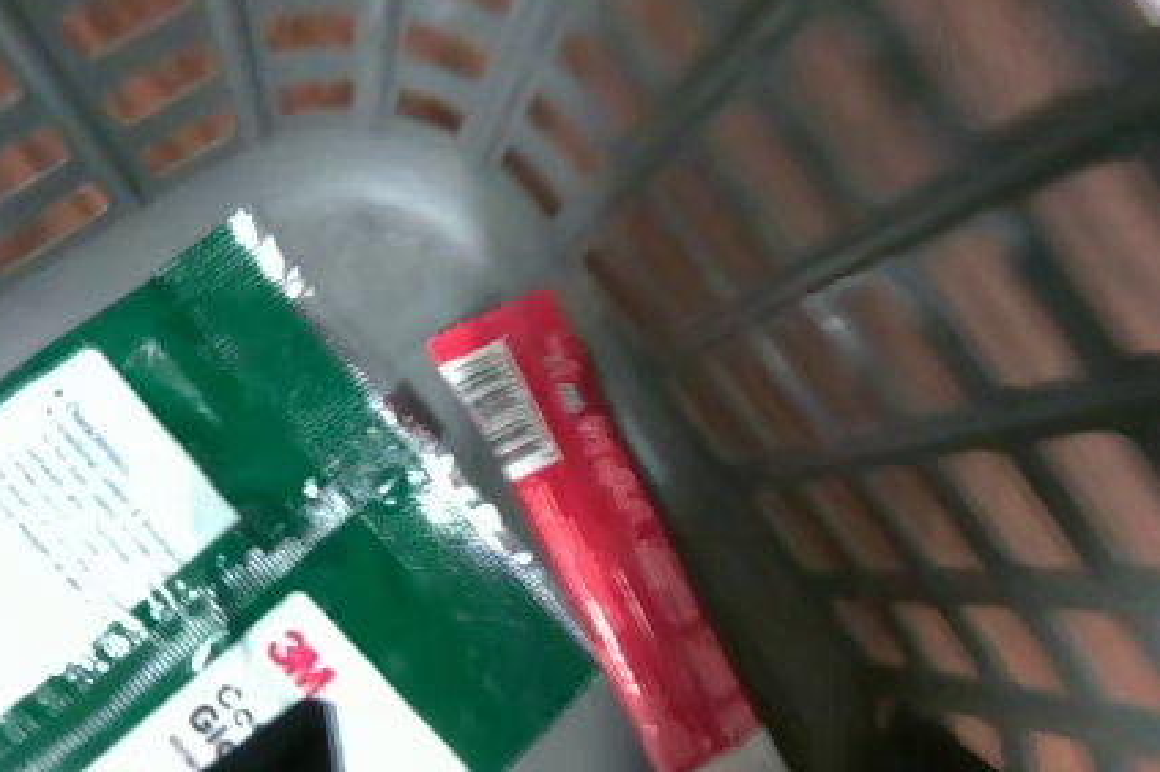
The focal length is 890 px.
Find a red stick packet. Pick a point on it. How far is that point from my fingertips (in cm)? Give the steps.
Where the fingertips would meet: at (584, 748), depth ≈ 9.5 cm
Red stick packet: at (603, 584), depth ≈ 22.2 cm
Ahead = object depth − fingertip depth = 22.2 − 9.5 = 12.7 cm
Right of the fingertips ≈ 0.3 cm
Down from the fingertips ≈ 0.4 cm
Straight-line distance = √(ahead² + right² + down²) = √(12.7² + 0.3² + 0.4²) = 12.7 cm
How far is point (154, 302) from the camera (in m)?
0.20
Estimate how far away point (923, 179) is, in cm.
13.4
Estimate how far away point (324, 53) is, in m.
0.19
